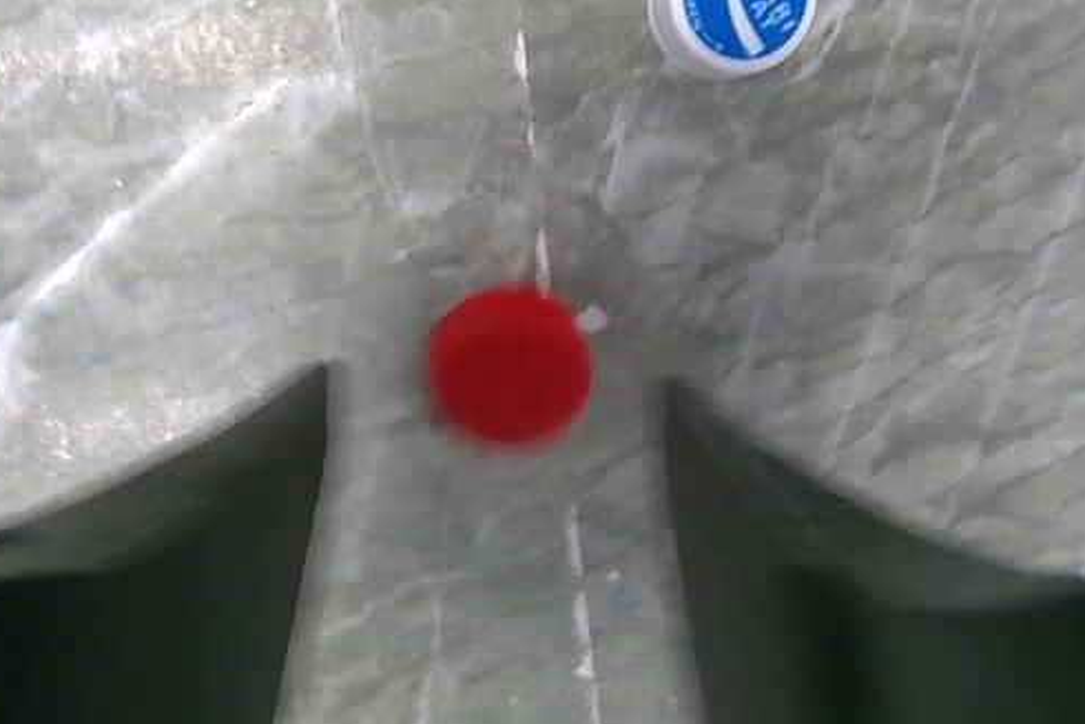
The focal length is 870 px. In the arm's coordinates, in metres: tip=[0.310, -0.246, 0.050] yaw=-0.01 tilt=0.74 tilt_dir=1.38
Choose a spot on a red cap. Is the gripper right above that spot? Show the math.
Red cap: pixel (508, 353)
Going straight down, the gripper lands at: (487, 361)
Offset right in the image ≈ 0.004 m
Offset up in the image ≈ 0.002 m
Image right, in the arm's axes = (cos(yaw), sin(yaw)) = (cos(-0.01), sin(-0.01)) = (1.000, -0.010)
Image up, in the arm's axes = (-sin(yaw), cos(yaw)) = (0.010, 1.000)
Move = offset right × image right + offset up × image up = 0.004 × (1.000, -0.010) + 0.002 × (0.010, 1.000) = (0.004, 0.002) m
Target = tip + move = (0.310, -0.246) + (0.004, 0.002) = (0.314, -0.244) m
Length of the move = √(0.004² + 0.002²) = 0.004 m
Lined up (within 0.02 m)? 0.004 < 0.02, so yes
